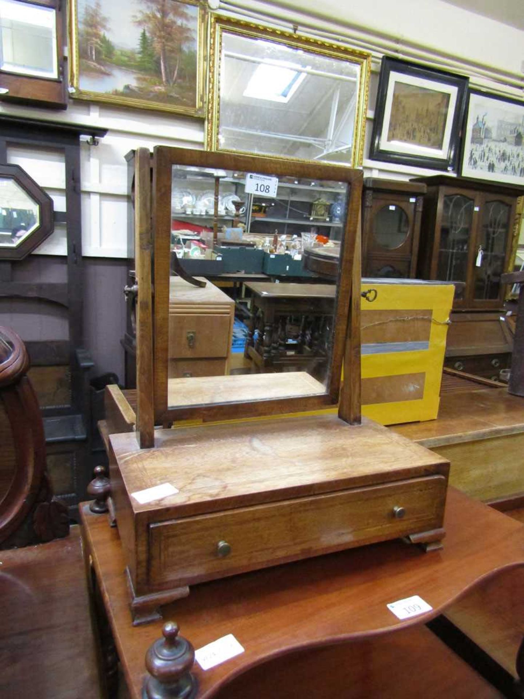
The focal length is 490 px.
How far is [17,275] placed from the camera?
2.10 metres

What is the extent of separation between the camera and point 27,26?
1.88m

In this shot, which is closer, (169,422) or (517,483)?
(169,422)

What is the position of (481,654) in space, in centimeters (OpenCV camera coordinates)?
(55, 76, 122)

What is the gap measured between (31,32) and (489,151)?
2572mm

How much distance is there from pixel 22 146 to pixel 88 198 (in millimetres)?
314

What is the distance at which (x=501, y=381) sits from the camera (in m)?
2.66

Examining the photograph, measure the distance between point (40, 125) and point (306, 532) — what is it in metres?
1.85

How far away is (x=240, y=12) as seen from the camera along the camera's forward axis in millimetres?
2248

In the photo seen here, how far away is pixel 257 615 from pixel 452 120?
9.65ft

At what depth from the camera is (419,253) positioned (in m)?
2.66

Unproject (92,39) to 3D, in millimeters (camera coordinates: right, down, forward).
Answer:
(-698, -1279, 2014)

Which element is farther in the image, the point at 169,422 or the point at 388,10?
the point at 388,10

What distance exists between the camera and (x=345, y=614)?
731 mm

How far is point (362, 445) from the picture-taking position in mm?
941

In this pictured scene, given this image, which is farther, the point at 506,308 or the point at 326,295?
the point at 506,308

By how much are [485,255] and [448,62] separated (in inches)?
44.3

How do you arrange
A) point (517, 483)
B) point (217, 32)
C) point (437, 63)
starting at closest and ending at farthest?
point (517, 483) < point (217, 32) < point (437, 63)

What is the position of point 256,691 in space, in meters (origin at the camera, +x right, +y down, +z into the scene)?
(-0.01, 0.69, 0.98)

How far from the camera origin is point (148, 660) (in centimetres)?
56

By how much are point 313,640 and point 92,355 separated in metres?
1.91

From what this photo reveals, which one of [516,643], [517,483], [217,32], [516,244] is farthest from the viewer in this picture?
[516,244]

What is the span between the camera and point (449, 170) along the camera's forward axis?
2.92m
